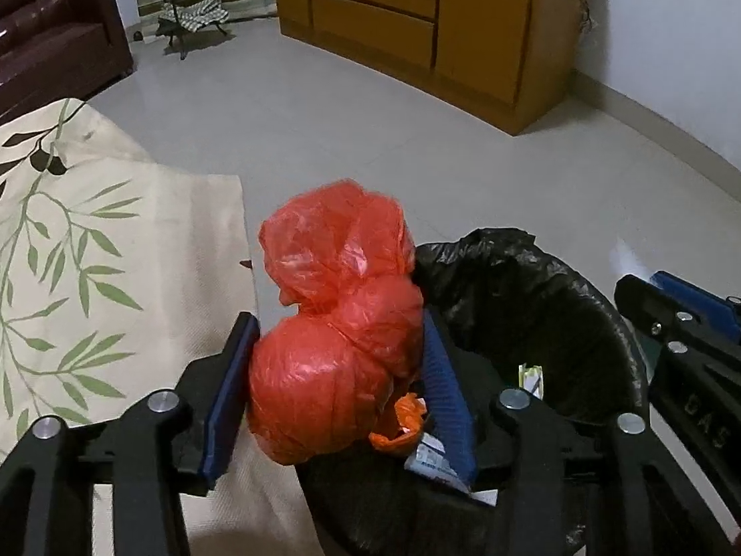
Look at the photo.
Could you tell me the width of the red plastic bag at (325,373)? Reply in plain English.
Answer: Looks like 36mm.
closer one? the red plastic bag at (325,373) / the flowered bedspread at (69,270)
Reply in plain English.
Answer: That would be the red plastic bag.
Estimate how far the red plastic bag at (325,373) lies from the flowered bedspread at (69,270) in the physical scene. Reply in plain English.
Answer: Roughly 146mm in a straight line.
